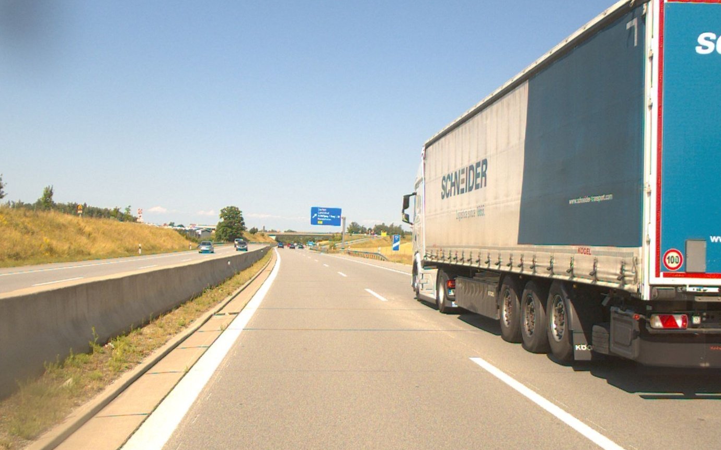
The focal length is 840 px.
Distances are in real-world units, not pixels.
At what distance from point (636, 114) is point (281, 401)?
14.7 ft

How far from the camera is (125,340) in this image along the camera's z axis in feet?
40.2

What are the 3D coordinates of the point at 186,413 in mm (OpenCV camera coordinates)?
(-1587, 1638, 7613)

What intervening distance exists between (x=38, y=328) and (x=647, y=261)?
645cm

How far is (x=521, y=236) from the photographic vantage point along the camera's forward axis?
12.9m

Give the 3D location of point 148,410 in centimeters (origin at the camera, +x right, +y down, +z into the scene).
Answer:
(-200, 167, 787)

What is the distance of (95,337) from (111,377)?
88.2 inches

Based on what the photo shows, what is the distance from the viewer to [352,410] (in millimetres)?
7789

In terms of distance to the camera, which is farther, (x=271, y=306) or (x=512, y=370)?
(x=271, y=306)

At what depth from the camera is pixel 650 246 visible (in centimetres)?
810

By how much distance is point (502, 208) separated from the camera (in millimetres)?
14017

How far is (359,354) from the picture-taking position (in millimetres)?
11804

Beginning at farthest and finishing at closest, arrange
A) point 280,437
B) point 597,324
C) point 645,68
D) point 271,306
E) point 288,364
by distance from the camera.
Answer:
point 271,306, point 288,364, point 597,324, point 645,68, point 280,437

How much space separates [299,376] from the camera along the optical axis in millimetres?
9792

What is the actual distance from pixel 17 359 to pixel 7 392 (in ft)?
2.00

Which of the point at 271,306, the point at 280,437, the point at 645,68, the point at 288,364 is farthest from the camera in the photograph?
the point at 271,306

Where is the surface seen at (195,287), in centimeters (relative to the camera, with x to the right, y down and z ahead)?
(-441, 161, 2234)

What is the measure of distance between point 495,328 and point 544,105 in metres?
5.12

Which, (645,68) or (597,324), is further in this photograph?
(597,324)

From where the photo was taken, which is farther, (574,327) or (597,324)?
(574,327)

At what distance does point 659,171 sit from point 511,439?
116 inches

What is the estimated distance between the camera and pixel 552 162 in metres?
11.5

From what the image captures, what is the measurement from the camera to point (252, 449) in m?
6.26
